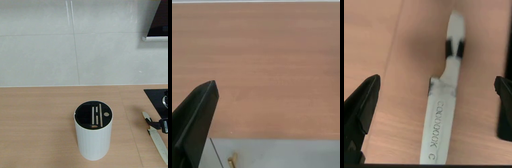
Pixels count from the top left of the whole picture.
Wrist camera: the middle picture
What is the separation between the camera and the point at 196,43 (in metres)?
0.620

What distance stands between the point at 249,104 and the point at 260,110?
27 mm

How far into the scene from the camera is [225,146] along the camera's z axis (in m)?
0.389

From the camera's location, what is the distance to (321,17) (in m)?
0.682

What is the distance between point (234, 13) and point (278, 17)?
151 mm

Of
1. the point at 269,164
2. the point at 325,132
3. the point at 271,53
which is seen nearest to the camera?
the point at 325,132

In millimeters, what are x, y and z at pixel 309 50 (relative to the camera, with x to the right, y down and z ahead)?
(135, -85, 548)

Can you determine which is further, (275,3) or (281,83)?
(275,3)

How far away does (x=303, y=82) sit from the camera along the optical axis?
456 mm

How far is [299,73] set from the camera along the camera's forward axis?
48.1cm

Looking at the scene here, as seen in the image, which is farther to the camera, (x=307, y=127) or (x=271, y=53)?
(x=271, y=53)

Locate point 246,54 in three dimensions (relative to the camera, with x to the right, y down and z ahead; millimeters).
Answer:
(-22, -73, 556)

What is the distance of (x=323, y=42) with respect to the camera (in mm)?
567

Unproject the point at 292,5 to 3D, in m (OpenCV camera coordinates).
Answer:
(0.128, -0.273, 0.770)

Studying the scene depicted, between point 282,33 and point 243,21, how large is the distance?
144 millimetres

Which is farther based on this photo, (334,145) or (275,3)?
(275,3)

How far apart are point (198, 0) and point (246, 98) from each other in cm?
56.0

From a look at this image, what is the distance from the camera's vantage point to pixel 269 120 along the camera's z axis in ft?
1.275

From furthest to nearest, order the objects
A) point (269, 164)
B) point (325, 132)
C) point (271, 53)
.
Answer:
point (271, 53) → point (269, 164) → point (325, 132)

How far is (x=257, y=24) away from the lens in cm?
68.0

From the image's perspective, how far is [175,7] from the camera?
0.827 metres

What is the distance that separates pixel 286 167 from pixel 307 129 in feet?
0.400

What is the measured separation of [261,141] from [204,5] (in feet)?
2.023
